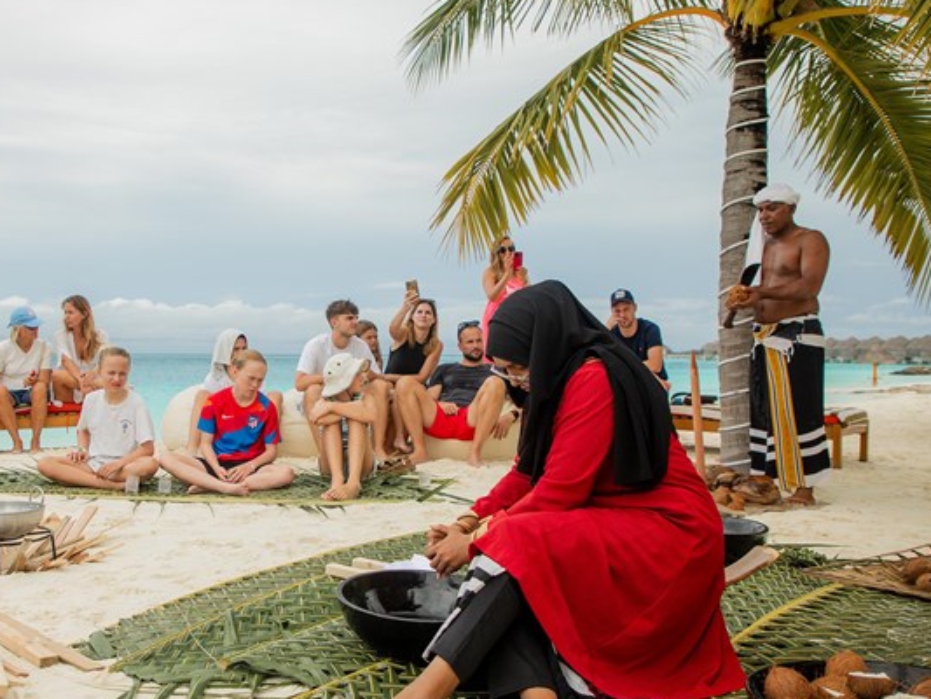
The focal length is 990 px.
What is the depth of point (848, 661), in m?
2.861
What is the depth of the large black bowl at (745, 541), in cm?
419.5
